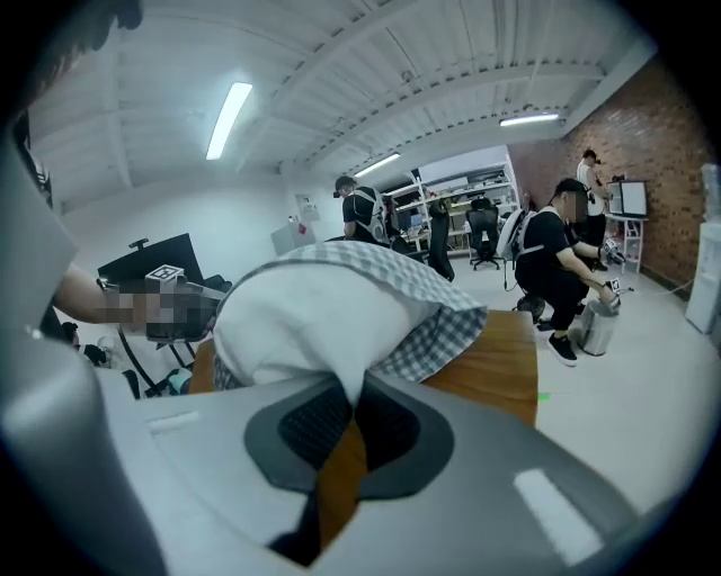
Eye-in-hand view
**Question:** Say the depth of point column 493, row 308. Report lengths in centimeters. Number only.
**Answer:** 136.6

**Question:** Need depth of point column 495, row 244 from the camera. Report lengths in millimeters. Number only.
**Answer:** 2111

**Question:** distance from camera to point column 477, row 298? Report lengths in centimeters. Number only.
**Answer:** 162.4

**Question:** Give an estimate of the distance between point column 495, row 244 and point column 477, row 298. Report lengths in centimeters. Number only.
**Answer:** 115.5

